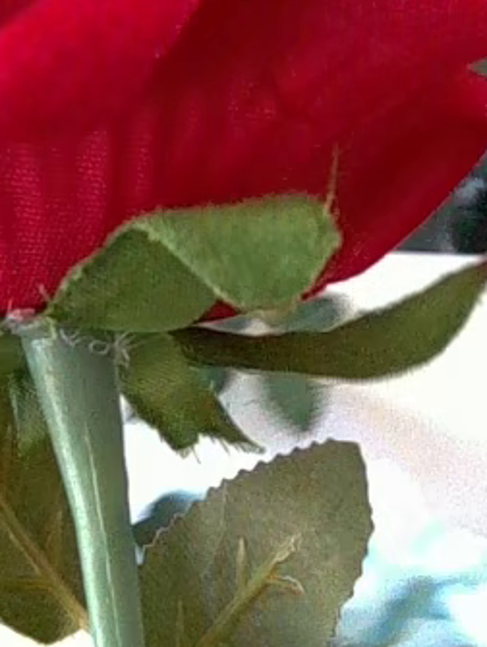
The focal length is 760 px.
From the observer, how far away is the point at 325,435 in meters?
0.367

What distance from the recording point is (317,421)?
369mm

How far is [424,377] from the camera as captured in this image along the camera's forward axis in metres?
0.393

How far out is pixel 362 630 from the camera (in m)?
0.259
